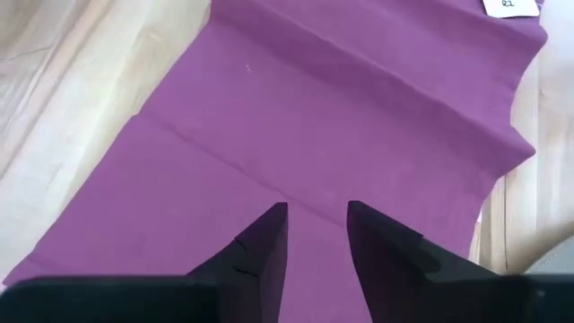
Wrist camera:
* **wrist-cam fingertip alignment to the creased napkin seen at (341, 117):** 27 mm to the right; 14 mm up
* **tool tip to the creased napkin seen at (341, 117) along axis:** 110 mm
